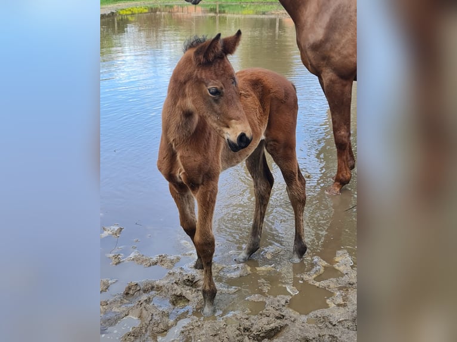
(1) Can u tell how long the chestnut horse at (224, 142) is
Give it in m.
Solution: 1.12
(2) Say the depth of the chestnut horse at (224, 142). Give it in m.
Solution: 2.57
